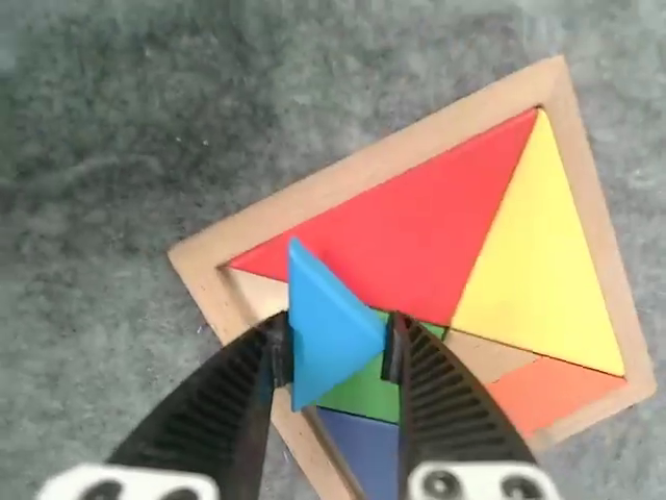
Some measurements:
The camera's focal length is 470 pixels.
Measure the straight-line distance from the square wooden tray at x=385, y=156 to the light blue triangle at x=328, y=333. 0.050 m
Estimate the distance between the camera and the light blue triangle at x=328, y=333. 0.121 m
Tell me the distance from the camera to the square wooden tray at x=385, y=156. 0.129 m
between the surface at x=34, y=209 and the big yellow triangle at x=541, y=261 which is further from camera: The big yellow triangle at x=541, y=261
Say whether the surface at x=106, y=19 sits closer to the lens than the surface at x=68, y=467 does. Yes
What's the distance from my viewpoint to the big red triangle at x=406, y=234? 0.134 m
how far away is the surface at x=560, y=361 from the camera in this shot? 0.154 m
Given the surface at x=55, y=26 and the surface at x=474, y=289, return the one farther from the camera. The surface at x=474, y=289
